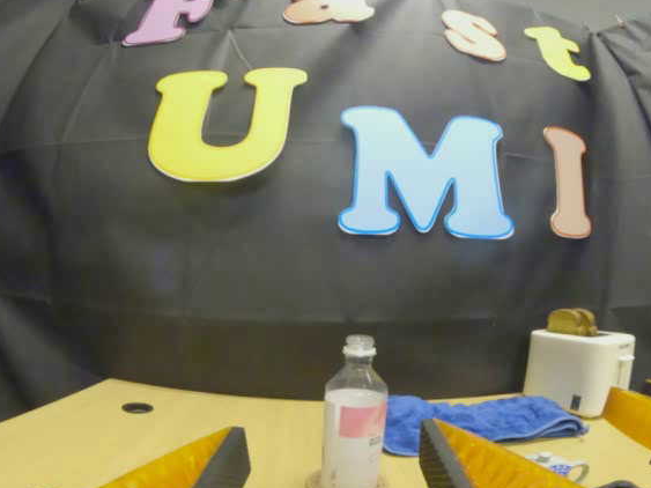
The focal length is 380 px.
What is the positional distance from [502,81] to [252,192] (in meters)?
0.76

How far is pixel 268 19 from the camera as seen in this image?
876mm

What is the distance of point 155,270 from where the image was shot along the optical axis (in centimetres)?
74.6

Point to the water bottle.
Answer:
[354, 418]

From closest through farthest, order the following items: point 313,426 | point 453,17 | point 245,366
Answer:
point 313,426
point 245,366
point 453,17

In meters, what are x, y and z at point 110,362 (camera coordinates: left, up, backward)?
(0.500, -0.304, -0.712)

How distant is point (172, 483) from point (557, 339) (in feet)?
2.49

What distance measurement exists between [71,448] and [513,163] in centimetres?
109.7

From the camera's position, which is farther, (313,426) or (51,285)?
(51,285)

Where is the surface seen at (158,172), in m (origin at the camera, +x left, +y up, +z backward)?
(0.384, 0.192, -0.783)

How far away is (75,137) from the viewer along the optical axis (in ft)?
2.61

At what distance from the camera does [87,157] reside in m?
0.79

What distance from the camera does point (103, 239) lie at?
29.63 inches

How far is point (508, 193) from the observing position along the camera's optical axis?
2.605 ft

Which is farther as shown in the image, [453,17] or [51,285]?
[453,17]

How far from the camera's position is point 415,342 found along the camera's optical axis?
0.73m

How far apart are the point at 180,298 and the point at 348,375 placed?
0.50 m

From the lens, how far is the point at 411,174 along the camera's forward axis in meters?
0.79
